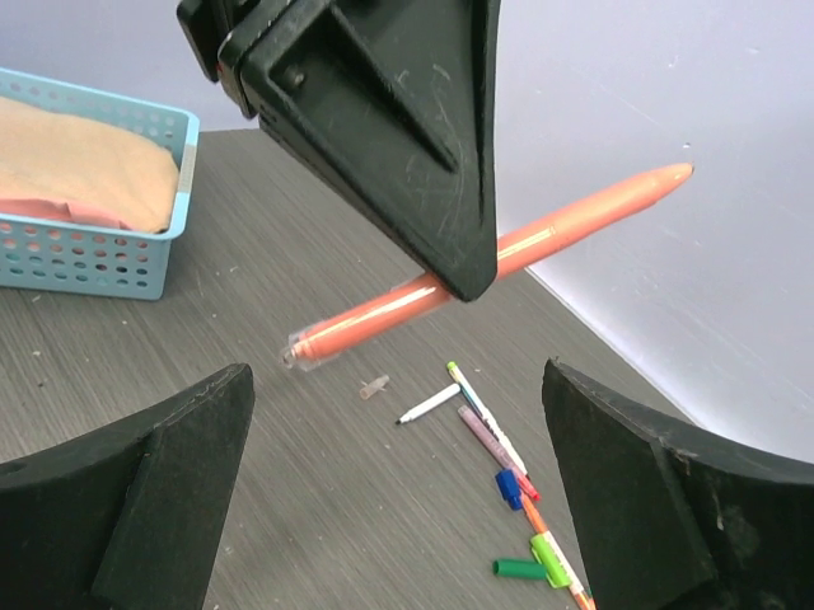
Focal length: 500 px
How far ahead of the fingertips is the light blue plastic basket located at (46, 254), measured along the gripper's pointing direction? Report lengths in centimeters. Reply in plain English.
Measured along the approach axis, the fingertips are short of the light blue plastic basket located at (46, 254) by 19.4 centimeters.

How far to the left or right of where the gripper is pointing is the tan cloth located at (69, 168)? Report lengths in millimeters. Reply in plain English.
The side-to-side move that centers the gripper on the tan cloth located at (69, 168) is 277 millimeters left.

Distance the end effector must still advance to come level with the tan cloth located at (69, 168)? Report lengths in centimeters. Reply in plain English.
The along-axis distance from the fingertips to the tan cloth located at (69, 168) works out to 27.7 centimeters.

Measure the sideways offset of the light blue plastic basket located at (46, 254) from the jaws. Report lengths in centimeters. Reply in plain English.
The side offset from the fingertips to the light blue plastic basket located at (46, 254) works out to 26.9 centimeters left.

